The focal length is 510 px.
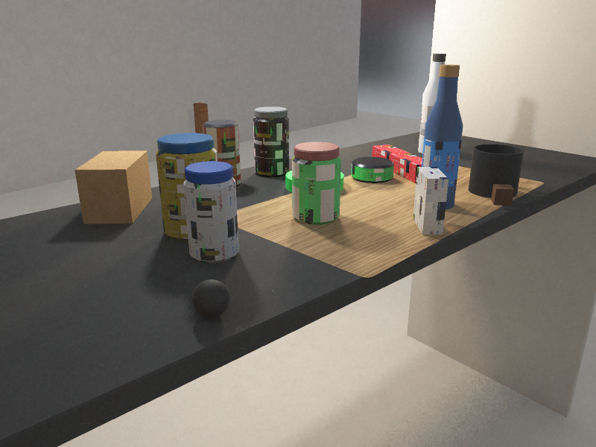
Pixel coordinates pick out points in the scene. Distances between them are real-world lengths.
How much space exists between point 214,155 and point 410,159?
0.469m

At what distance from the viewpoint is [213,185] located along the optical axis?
0.622 metres

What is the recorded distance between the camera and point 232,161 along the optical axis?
954mm

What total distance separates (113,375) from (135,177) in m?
0.431

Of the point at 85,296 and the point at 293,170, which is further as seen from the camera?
the point at 293,170

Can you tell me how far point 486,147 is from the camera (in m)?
0.959

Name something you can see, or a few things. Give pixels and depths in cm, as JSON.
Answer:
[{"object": "can", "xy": [372, 169], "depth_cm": 98.9}, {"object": "mug", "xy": [495, 167], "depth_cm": 89.3}, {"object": "box", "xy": [430, 200], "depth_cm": 73.1}]

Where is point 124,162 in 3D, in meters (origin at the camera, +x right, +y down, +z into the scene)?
(-0.276, -0.098, 0.807)

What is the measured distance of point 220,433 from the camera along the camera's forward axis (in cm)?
136.1

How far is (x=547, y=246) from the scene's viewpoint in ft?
4.392

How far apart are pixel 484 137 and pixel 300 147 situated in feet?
2.680

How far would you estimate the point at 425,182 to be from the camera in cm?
72.9

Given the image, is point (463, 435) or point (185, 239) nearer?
point (185, 239)

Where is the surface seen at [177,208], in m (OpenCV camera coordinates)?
(-0.168, -0.021, 0.708)

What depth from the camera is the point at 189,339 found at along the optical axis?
19.63 inches

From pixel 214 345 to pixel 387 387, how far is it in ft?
3.831

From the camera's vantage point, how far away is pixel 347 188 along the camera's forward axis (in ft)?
3.176

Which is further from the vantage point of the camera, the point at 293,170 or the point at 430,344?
the point at 430,344
